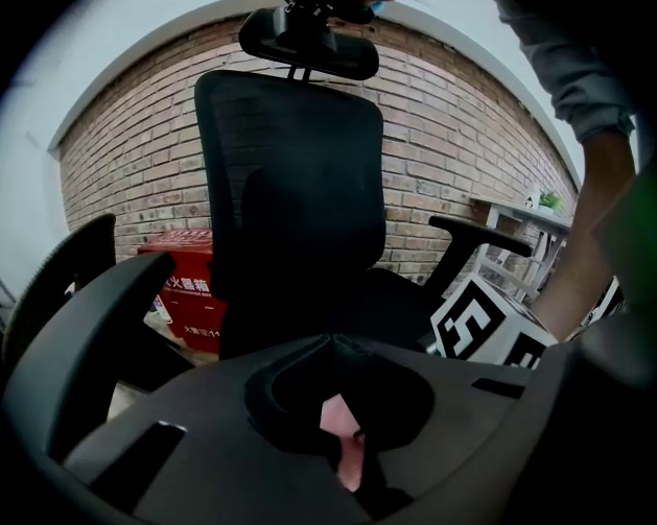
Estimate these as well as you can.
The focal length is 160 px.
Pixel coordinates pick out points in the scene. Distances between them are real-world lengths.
<question>How far would I have to move to get from the spot at pixel 386,256 to the spot at pixel 380,171 in a straight line?</question>
<answer>approx. 35.8 cm</answer>
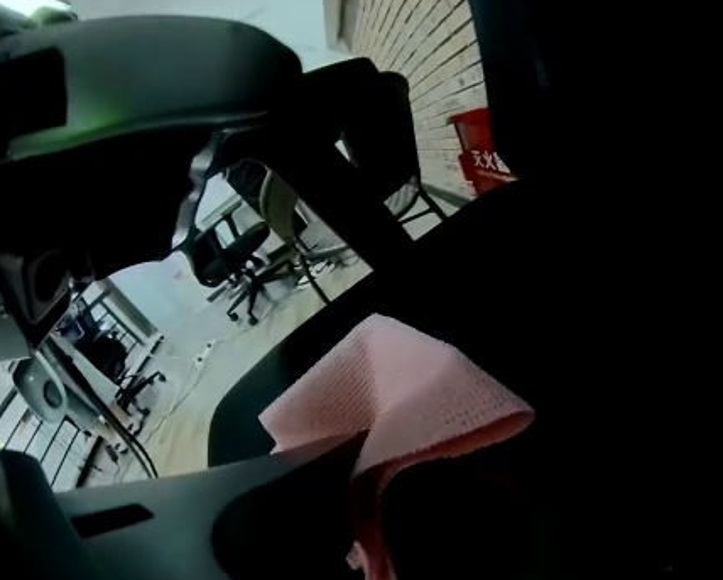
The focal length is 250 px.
<question>How far would I have to move to get from the spot at pixel 237,442 to the spot at pixel 252,232 in a straight line?</question>
<answer>approx. 164.5 cm</answer>
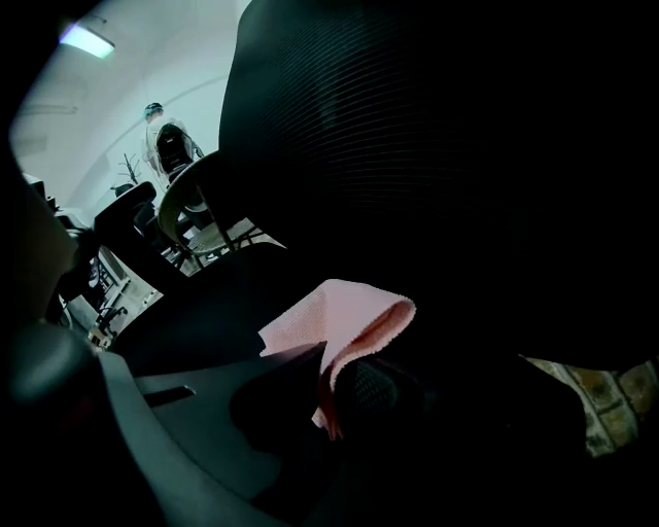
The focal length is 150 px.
<question>How far would I have to move to get from the spot at pixel 205,200 to the spot at pixel 227,241 in a straight line?</question>
<answer>approx. 17.7 cm</answer>
